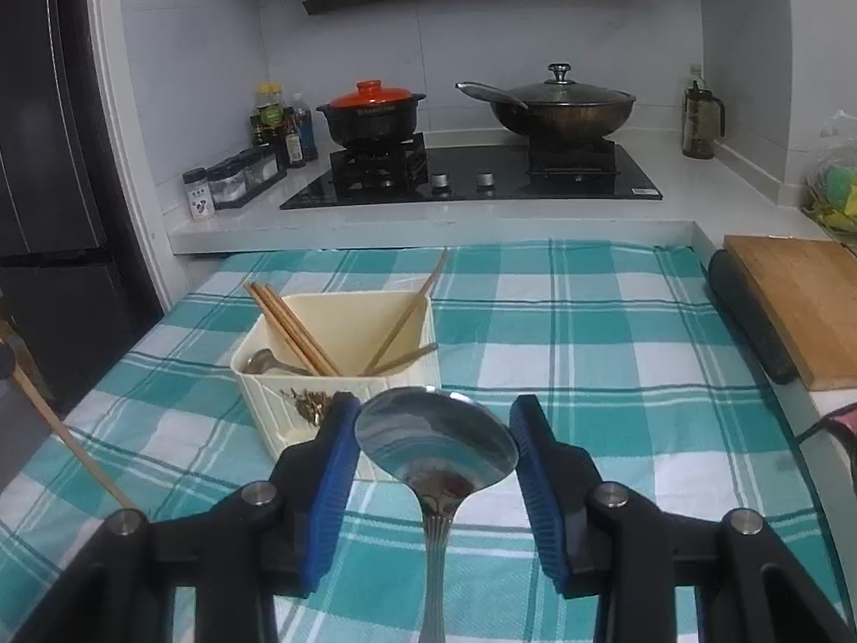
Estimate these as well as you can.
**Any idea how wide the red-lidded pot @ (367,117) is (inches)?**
Something like 7.9 inches.

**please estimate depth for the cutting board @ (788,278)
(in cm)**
The depth is 43.8 centimeters.

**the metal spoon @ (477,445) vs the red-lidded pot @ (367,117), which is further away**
The red-lidded pot is the farther one.

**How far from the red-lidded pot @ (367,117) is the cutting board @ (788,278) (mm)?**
About 819 millimeters, straight-line.

